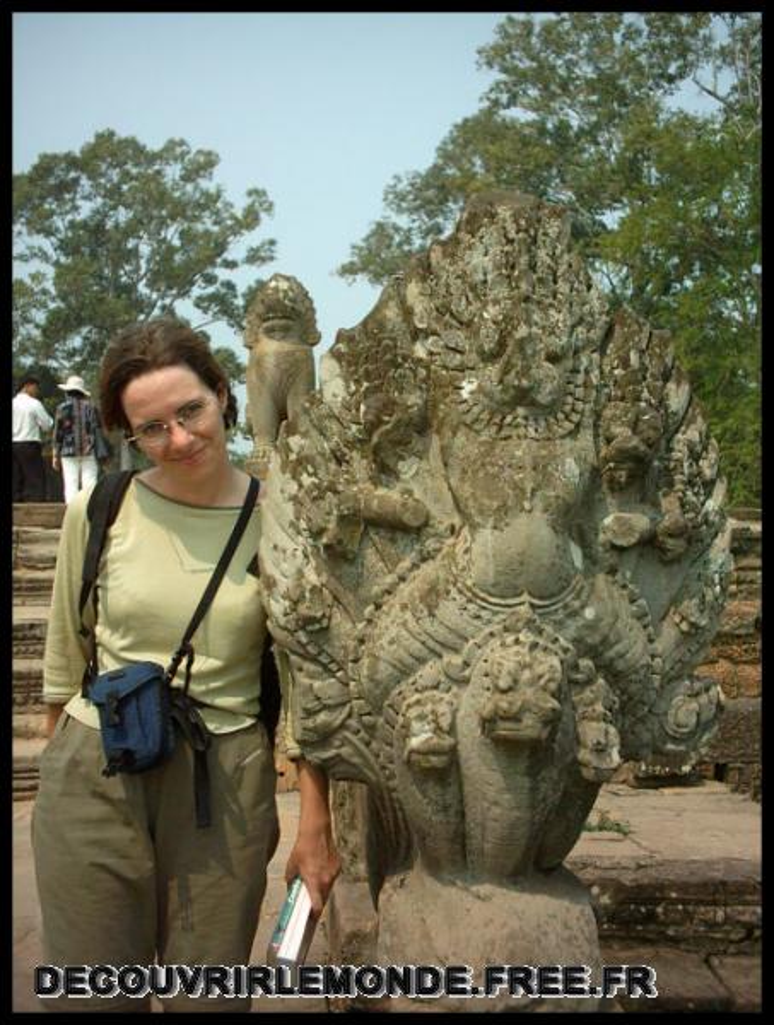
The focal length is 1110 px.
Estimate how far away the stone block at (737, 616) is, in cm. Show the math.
Edge pixels: (720, 620), (760, 620)
Actual size ≈ 19.9 cm
Size in the image = 760 - 720 = 40 px
Distance = focal length · actual size / size in the image = 1110 · 19.9 / 40 = 552.2 cm
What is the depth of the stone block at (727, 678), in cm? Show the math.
Edge pixels: (700, 674), (761, 674)
Actual size ≈ 31.0 cm
Size in the image = 761 - 700 = 61 px
Distance = focal length · actual size / size in the image = 1110 · 31.0 / 61 = 564.1 cm
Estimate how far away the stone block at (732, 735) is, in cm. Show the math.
Edge pixels: (732, 699), (732, 765)
Actual size ≈ 30.4 cm
Size in the image = 765 - 699 = 66 px
Distance = focal length · actual size / size in the image = 1110 · 30.4 / 66 = 511.3 cm
